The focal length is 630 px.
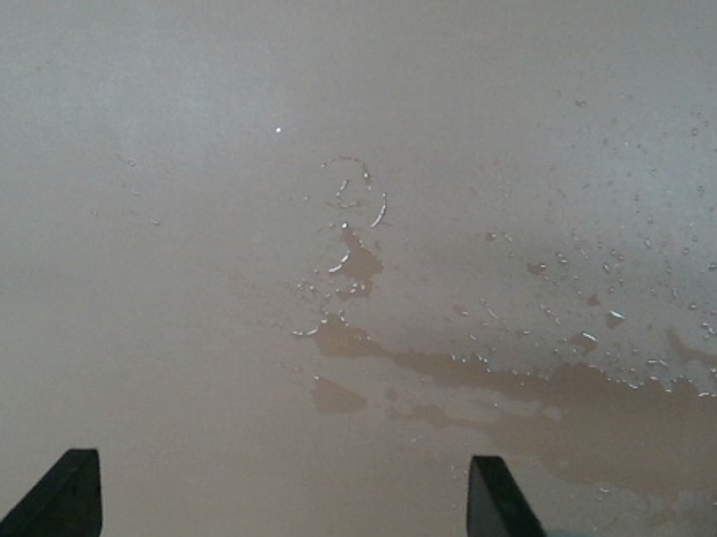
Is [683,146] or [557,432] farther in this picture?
[557,432]

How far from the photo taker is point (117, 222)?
1.817 feet

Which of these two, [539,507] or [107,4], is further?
[539,507]

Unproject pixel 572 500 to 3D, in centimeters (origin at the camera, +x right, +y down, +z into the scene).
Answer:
(19.7, 21.5, 59.4)

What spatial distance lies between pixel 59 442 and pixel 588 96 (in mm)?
576

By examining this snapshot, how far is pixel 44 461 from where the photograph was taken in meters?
0.589

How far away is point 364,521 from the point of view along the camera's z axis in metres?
0.597

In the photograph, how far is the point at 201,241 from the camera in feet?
1.827

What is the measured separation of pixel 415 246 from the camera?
1.831 feet

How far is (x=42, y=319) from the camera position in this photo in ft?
1.862

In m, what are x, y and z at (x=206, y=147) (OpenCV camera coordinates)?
(-0.134, -0.106, 0.544)

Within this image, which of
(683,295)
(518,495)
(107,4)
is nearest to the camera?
(518,495)

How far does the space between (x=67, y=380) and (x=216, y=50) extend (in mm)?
334

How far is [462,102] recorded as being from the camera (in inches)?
21.24

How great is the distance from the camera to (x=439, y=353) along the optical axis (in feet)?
1.880

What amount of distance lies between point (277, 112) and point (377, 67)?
0.310 ft

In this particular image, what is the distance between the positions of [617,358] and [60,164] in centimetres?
52.8

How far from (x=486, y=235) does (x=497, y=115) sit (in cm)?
10.3

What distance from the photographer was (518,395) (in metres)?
0.579

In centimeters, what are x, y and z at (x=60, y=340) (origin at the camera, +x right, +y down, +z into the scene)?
(-27.8, 6.7, 57.1)

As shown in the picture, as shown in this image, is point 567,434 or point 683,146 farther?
point 567,434

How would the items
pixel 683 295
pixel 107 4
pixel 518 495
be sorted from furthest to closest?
1. pixel 683 295
2. pixel 107 4
3. pixel 518 495

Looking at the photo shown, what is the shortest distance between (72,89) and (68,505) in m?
0.495
